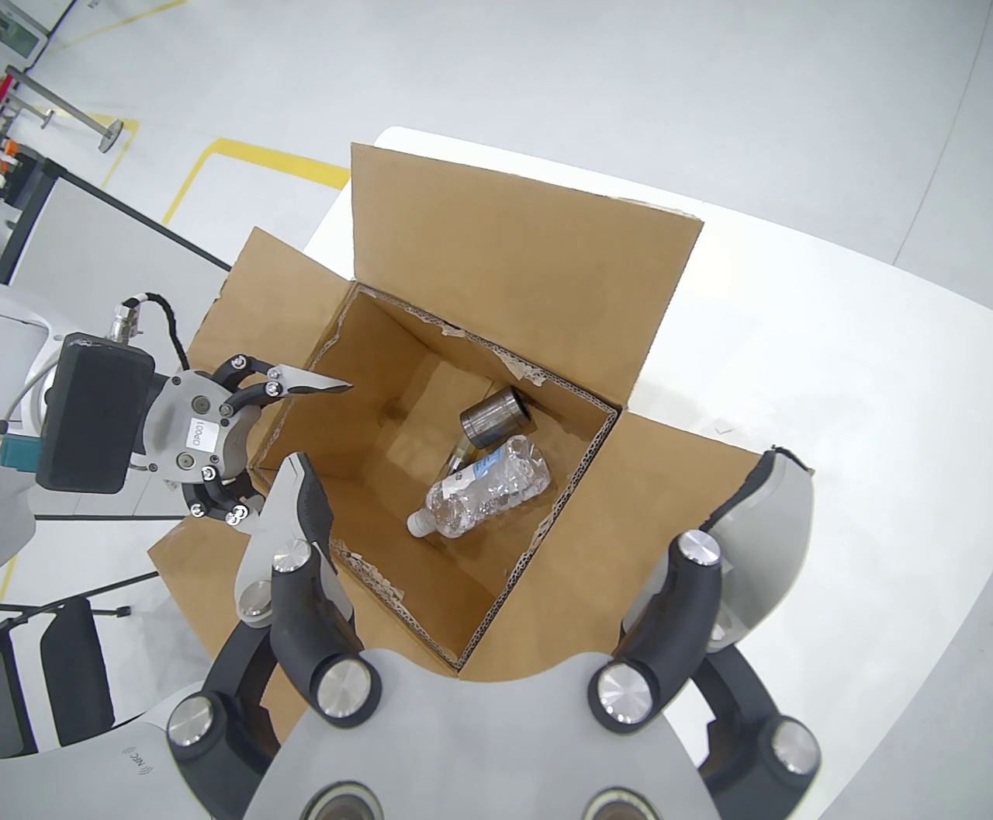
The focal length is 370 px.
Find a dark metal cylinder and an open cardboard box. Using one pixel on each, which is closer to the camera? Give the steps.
Dark metal cylinder: pixel (494, 414), depth ~ 43.1 cm
Open cardboard box: pixel (504, 234), depth ~ 26.6 cm
Depths: 26.6 < 43.1
Closer: open cardboard box
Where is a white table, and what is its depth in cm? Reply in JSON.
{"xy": [814, 328], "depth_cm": 36.9}
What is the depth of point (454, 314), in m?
0.33
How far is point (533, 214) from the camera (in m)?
0.25
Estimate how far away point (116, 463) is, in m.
0.16
